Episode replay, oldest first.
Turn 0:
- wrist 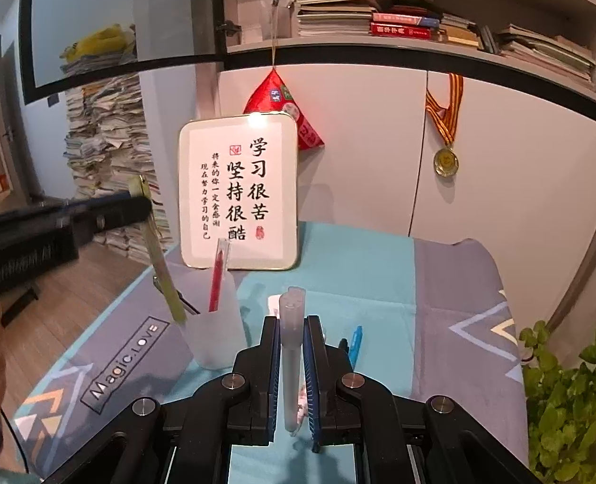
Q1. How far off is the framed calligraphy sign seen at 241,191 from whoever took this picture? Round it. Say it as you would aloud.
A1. Forty-three centimetres.

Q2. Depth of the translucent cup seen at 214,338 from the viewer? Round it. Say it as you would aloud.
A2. Twenty-seven centimetres.

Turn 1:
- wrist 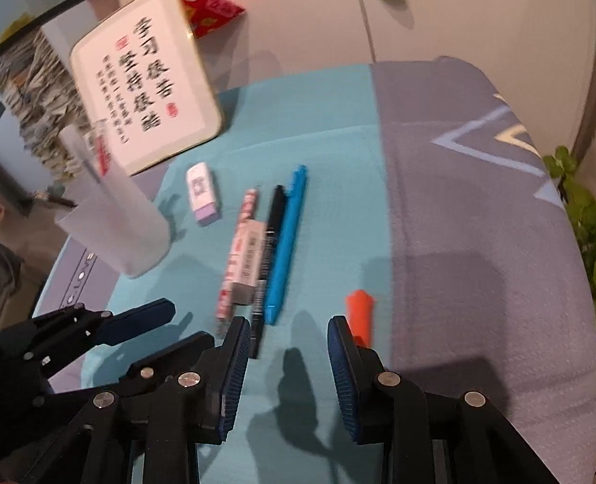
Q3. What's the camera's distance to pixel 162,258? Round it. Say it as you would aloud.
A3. Twenty-five centimetres.

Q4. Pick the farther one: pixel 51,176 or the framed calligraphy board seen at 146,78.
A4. Pixel 51,176.

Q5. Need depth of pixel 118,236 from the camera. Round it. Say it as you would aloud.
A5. Twenty-one centimetres.

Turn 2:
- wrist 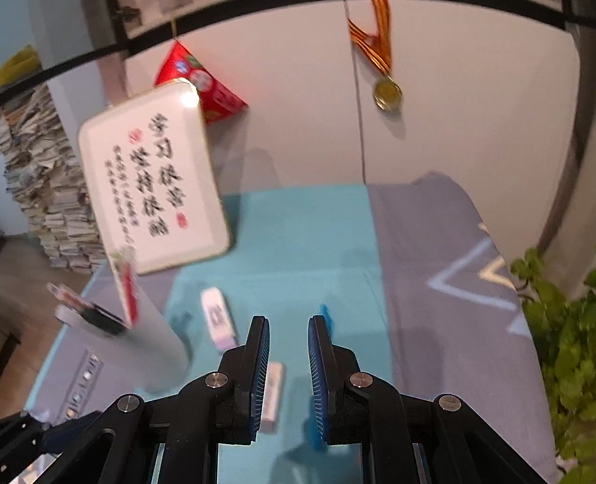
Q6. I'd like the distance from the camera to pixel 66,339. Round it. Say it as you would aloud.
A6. Twenty-nine centimetres.

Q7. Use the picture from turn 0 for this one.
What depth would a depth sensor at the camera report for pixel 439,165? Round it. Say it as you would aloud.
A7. Fifty-eight centimetres.

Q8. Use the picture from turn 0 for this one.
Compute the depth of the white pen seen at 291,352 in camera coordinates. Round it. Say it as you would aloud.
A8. Eleven centimetres.

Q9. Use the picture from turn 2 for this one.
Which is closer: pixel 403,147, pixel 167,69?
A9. Pixel 167,69.

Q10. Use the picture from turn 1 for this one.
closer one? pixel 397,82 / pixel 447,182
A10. Pixel 447,182.

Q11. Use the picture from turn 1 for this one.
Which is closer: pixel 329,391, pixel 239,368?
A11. Pixel 239,368.

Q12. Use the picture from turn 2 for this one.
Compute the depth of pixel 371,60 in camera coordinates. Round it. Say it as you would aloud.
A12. Forty-five centimetres.

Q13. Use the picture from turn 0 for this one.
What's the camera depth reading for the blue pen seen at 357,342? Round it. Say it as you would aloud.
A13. Thirty-two centimetres.

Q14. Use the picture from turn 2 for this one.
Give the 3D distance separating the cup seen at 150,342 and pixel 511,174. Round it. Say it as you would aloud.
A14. Seventy-five centimetres.

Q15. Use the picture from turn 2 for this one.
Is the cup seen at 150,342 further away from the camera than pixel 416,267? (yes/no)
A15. No.

